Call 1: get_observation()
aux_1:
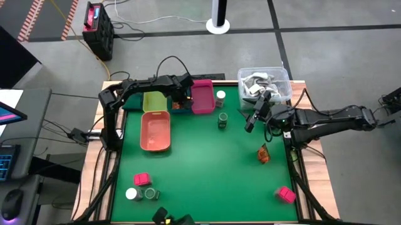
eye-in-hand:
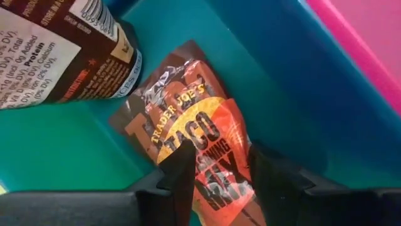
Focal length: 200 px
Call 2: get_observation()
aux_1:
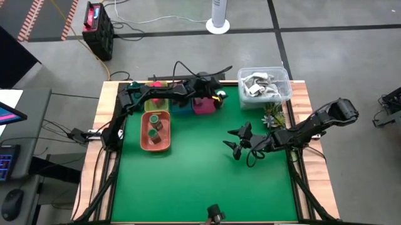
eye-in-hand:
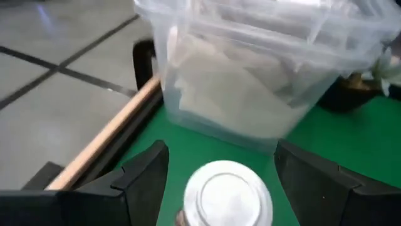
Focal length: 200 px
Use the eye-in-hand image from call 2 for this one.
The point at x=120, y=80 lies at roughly 156cm from the camera.
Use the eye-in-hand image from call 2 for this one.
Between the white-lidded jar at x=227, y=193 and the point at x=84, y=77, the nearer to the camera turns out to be the white-lidded jar at x=227, y=193.
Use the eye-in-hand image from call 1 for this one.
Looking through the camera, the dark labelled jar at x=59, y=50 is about 8cm away.
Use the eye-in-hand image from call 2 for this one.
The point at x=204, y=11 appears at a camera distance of 13cm.
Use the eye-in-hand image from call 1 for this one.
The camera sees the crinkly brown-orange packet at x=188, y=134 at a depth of 11cm.
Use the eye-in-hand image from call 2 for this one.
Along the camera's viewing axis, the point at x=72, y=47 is 178cm out.
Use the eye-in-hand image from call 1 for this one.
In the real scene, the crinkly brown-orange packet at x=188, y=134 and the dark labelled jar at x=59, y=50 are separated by 7cm, point to point.
